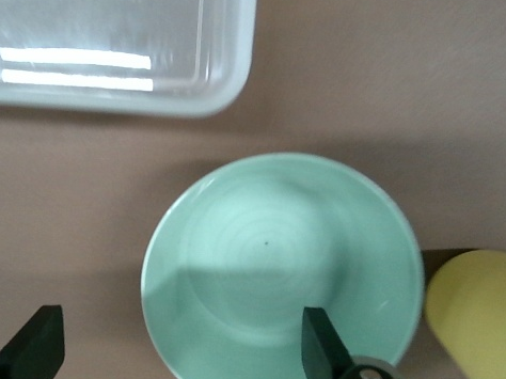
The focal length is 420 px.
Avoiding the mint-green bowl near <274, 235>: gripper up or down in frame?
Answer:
Down
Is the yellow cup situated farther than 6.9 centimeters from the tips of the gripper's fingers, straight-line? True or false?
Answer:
True
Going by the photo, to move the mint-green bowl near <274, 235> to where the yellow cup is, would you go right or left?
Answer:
Right
